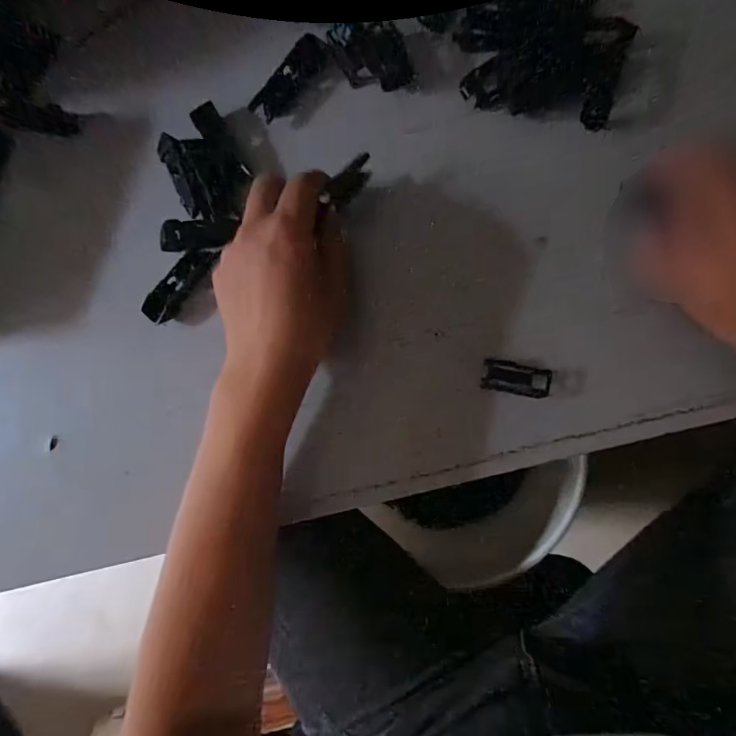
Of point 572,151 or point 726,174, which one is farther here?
point 572,151

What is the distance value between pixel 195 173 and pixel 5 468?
0.253m

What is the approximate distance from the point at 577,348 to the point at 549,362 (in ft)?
0.062

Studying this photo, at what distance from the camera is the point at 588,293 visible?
29.1cm

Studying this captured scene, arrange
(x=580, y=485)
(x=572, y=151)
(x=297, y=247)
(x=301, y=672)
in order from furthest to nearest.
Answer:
(x=580, y=485) → (x=301, y=672) → (x=572, y=151) → (x=297, y=247)

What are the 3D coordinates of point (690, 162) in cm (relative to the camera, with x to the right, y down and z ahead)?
(18.1, -11.6, 26.2)

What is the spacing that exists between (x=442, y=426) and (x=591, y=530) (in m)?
0.472

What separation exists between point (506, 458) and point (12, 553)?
14.00 inches

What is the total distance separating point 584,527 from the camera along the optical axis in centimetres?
65.3

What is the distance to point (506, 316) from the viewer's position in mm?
301

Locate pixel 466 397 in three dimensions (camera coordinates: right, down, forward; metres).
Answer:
(0.063, 0.019, 0.300)

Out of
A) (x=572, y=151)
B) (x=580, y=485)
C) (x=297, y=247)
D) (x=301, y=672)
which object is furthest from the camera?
(x=580, y=485)

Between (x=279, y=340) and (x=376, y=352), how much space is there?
2.95 inches

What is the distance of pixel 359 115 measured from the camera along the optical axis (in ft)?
1.057

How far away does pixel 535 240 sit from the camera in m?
0.303

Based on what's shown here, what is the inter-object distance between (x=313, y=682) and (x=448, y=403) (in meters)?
0.285

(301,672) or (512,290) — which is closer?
(512,290)

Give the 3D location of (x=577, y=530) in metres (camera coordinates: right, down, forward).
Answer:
(0.295, 0.229, 0.656)

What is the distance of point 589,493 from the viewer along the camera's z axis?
0.656 m

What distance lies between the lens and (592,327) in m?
0.286

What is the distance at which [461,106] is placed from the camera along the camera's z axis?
1.010ft

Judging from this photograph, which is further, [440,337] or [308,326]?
[440,337]

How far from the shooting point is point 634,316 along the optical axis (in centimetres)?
28.0
